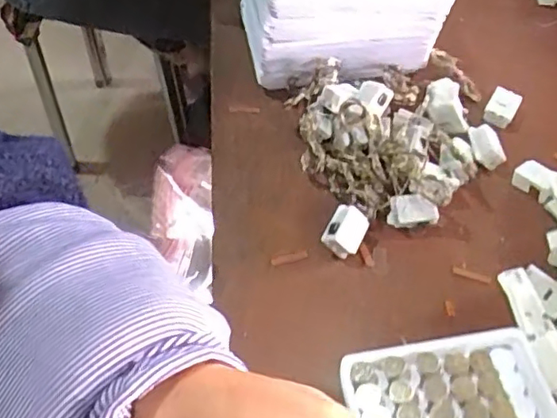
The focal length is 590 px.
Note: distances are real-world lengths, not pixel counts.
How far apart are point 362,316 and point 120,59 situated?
1.386 meters

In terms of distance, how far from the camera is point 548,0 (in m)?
0.517

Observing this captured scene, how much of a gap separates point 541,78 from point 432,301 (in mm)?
241

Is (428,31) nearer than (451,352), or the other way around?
(451,352)

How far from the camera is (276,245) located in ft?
1.183

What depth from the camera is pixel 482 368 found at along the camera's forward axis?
11.46 inches

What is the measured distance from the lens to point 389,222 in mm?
377

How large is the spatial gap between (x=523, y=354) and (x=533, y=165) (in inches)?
5.61

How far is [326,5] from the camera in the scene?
389mm

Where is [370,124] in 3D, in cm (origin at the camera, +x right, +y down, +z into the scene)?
(6.0, -5.5, 38.1)

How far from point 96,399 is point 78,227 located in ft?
0.325

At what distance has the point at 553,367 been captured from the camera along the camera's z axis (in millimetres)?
300

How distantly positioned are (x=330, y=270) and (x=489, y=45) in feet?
0.888

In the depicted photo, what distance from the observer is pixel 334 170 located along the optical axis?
1.273 ft

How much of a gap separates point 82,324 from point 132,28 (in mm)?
731

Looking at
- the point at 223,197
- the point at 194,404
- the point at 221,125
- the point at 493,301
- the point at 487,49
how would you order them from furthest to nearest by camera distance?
1. the point at 487,49
2. the point at 221,125
3. the point at 223,197
4. the point at 493,301
5. the point at 194,404

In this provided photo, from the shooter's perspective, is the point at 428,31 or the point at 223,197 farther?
the point at 428,31

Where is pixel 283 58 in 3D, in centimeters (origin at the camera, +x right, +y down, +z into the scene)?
(0.4, -10.7, 41.0)

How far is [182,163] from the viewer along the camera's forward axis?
0.862 m

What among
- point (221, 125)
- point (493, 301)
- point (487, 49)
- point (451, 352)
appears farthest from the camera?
point (487, 49)

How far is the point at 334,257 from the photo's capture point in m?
0.359

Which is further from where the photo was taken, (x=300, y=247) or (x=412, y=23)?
(x=412, y=23)

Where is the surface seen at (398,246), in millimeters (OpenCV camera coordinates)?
(73, 22, 363)
